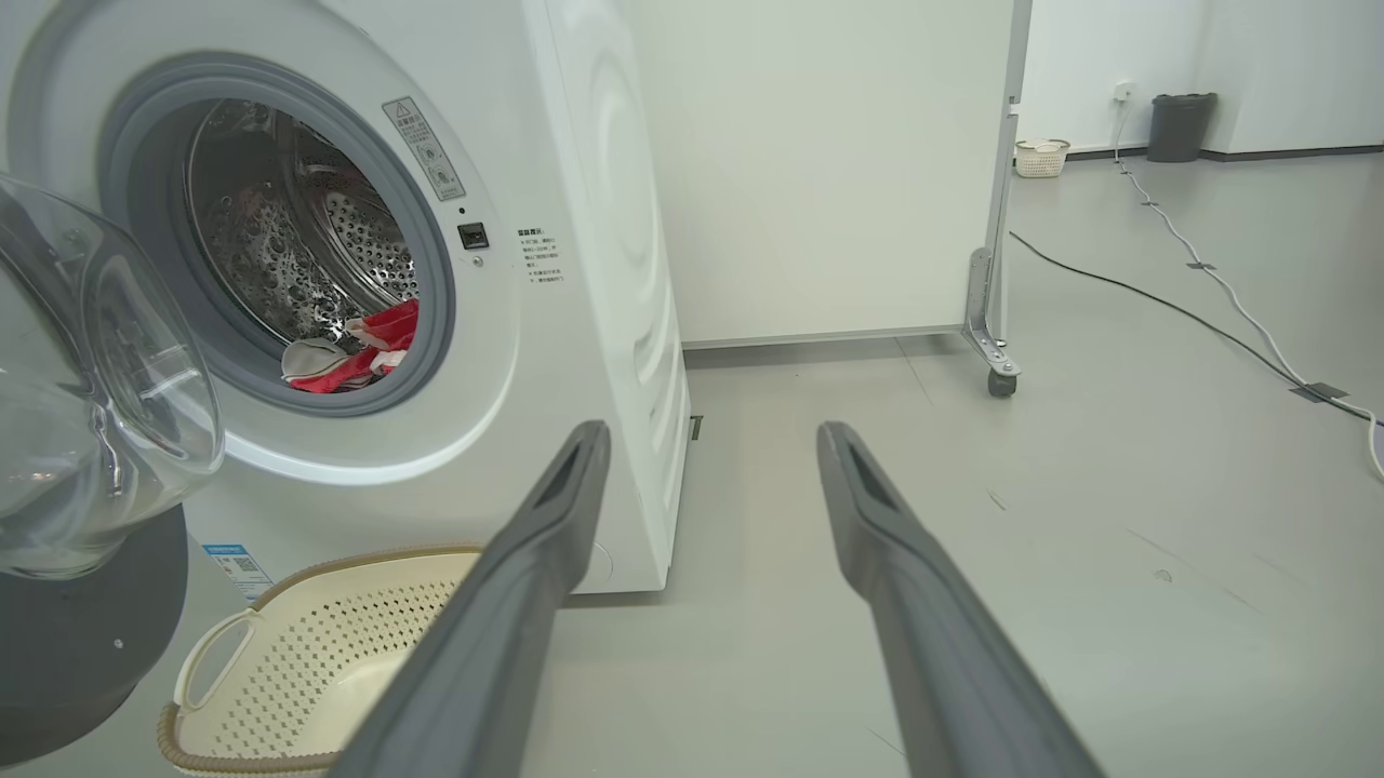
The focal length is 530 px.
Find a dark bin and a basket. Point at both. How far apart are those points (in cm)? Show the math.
Dark bin: at (1180, 109), depth ≈ 218.6 cm
Basket: at (338, 622), depth ≈ 60.2 cm
Offset in the image plane ≈ 300.5 cm
Depth offset = 218.6 - 60.2 = 158.4 cm
Straight-line distance = sqrt(offset in the image plane^2 + depth offset^2) = sqrt(300.5^2 + 158.4^2) = 339.7 cm
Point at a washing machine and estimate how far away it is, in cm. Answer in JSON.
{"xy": [444, 185], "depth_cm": 41.8}
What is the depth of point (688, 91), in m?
0.840
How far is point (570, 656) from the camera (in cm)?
60.6
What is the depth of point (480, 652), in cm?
6.4
